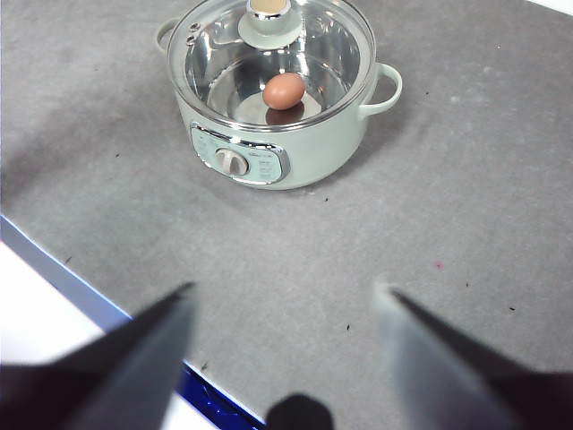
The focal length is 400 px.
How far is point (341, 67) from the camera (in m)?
0.514
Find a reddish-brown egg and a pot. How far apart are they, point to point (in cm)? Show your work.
Reddish-brown egg: at (284, 90), depth ≈ 50.8 cm
Pot: at (295, 152), depth ≈ 44.5 cm
Difference in the image plane ≈ 8.8 cm
Depth difference = 50.8 − 44.5 = 6.3 cm
Straight-line distance = √(difference in the image plane² + depth difference²) = √(8.8² + 6.3²) = 10.8 cm
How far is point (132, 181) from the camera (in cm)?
54.5
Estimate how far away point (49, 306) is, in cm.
47.6
